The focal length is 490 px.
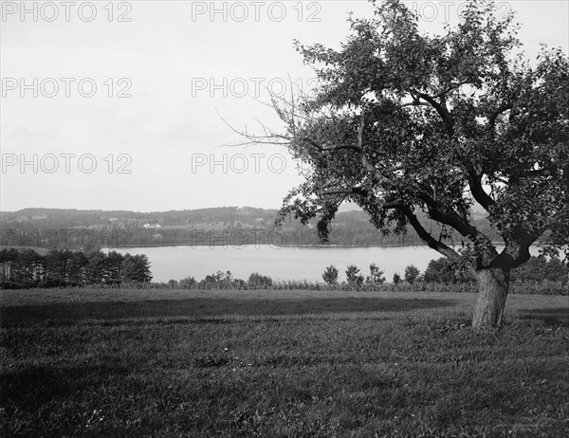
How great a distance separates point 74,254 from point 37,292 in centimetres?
1848

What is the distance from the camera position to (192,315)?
15172 millimetres

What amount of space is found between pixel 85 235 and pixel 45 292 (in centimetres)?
2885

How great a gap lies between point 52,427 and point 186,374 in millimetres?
2292

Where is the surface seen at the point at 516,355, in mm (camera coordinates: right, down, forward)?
(4665, 2738, 9781)

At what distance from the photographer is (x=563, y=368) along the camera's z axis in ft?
28.3

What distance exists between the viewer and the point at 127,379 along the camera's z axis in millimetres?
6855

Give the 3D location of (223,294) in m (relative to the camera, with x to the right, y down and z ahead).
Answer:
(-3.35, 4.13, 26.61)

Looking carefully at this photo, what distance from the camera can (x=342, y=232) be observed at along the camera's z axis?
3681cm

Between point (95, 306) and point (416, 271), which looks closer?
point (95, 306)

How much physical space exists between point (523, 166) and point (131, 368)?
9819 mm

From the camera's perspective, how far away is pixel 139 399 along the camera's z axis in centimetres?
613

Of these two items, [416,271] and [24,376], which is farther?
[416,271]

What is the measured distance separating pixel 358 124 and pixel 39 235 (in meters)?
37.3

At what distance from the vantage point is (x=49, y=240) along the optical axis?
1802 inches

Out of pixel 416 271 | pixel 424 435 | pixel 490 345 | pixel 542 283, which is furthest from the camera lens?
pixel 416 271

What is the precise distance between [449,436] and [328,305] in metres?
15.5

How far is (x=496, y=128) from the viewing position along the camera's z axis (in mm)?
12961

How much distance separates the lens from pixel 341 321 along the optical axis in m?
14.1

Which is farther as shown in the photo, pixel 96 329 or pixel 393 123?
pixel 393 123

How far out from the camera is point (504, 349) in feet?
33.5

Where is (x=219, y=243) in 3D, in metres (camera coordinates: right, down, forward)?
(-8.55, 3.18, 63.97)

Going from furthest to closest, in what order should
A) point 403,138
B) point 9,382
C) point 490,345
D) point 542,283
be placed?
point 542,283
point 403,138
point 490,345
point 9,382
